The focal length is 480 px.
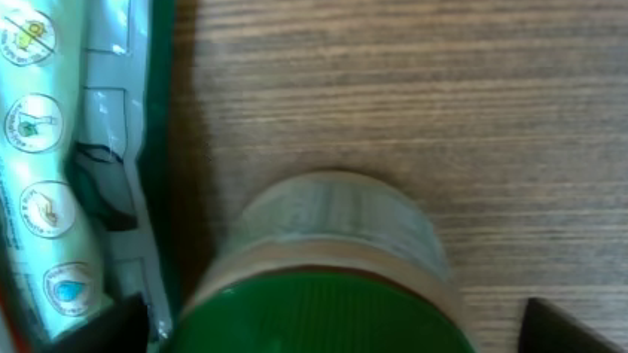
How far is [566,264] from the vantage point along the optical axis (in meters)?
0.147

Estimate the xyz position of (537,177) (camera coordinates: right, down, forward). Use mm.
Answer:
(66, 0, 139)

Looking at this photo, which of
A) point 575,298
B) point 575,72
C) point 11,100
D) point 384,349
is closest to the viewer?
point 384,349

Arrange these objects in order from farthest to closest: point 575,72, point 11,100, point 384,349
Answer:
point 575,72, point 11,100, point 384,349

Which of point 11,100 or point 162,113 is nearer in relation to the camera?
point 11,100

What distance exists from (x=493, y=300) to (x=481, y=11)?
0.291 ft

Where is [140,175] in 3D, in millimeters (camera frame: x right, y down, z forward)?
(-47, -1, 133)

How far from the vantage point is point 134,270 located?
13.8 cm

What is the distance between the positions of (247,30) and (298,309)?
87mm

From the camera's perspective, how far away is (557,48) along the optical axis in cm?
12.7

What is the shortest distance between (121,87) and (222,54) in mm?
29

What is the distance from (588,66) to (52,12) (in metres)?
0.136

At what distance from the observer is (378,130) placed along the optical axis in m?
0.139

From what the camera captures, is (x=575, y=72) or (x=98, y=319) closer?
(x=98, y=319)

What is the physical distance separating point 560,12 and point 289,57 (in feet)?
0.245

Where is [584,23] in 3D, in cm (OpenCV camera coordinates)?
(7.3, -4.1, 12.4)

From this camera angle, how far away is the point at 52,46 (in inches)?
4.23

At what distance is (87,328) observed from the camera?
79 millimetres

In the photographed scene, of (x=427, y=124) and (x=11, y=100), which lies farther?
(x=427, y=124)

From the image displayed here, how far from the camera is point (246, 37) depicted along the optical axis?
134 millimetres

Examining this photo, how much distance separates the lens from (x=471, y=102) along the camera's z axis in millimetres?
134

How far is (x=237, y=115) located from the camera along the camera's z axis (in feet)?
0.465
